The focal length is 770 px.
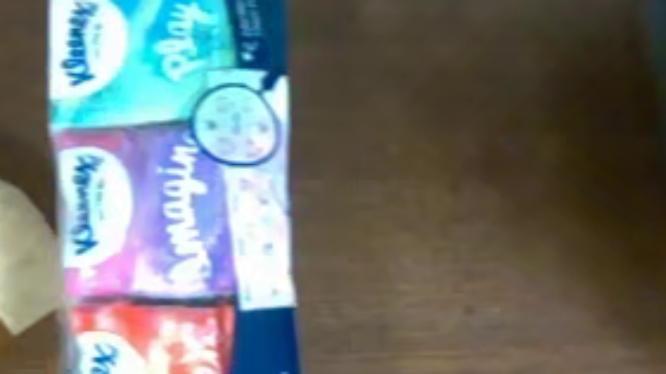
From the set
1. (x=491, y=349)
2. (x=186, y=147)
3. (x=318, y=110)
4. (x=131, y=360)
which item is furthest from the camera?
(x=318, y=110)

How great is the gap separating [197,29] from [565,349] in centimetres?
17.0

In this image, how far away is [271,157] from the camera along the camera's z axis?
0.223 m

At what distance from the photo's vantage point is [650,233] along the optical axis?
12.18 inches

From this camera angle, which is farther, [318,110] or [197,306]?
[318,110]

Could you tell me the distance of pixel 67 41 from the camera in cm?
22.9

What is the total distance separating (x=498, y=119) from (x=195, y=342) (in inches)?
6.49

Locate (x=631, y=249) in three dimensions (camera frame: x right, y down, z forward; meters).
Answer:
(0.108, 0.024, 0.306)

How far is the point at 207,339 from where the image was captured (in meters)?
0.202

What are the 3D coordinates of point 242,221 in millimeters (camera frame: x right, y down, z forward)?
(-26, 10, 214)

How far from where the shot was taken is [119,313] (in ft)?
0.656

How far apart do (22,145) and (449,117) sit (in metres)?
0.163

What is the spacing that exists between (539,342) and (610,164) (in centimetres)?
7.7

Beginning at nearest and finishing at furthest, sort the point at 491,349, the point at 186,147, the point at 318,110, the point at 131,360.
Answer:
the point at 131,360
the point at 186,147
the point at 491,349
the point at 318,110

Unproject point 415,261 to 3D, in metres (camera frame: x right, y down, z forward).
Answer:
(0.029, 0.028, 0.288)

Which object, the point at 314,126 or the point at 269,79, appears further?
the point at 314,126

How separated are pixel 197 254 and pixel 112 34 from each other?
0.246ft

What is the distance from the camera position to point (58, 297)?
0.793ft

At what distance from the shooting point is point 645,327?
0.970ft

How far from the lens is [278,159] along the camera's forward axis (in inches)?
8.85

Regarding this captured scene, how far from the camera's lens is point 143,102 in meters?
0.224

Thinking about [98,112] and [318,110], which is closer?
[98,112]

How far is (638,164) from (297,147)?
0.429 feet
